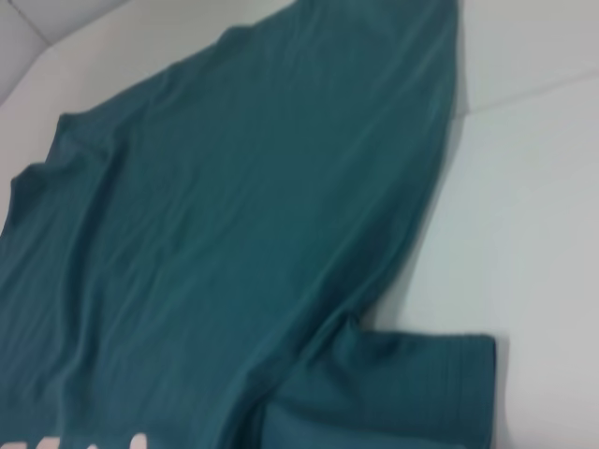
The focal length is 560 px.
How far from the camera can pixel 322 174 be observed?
389mm

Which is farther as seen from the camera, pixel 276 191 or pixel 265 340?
pixel 276 191

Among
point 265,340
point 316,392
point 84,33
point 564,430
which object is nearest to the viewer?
point 564,430

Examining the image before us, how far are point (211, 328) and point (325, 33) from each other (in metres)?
0.31

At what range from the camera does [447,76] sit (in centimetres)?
38.6

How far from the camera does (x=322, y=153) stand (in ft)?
1.33

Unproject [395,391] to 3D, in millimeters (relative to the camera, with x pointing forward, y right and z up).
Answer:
(253, 40, -73)

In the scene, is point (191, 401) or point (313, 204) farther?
point (313, 204)

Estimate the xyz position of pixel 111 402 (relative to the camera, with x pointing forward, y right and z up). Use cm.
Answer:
(35.1, -11.8, -10.8)

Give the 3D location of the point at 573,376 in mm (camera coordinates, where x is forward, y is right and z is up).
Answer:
(220, 103, -57)

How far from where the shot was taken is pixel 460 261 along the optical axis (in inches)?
11.09

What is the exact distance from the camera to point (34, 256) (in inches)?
21.30

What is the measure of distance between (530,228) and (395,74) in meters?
0.19

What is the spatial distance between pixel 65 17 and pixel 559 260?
41.59 inches

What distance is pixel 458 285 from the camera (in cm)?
27.3

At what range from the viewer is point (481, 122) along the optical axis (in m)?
0.34

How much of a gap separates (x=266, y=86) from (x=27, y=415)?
12.88 inches

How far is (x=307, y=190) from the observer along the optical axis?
1.267 feet

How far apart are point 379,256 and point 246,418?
0.11 metres

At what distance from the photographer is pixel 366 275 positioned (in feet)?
1.00

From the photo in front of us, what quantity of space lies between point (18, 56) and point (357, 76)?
0.88 meters

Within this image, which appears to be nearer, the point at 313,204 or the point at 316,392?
the point at 316,392

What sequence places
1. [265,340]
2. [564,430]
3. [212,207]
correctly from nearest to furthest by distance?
[564,430]
[265,340]
[212,207]
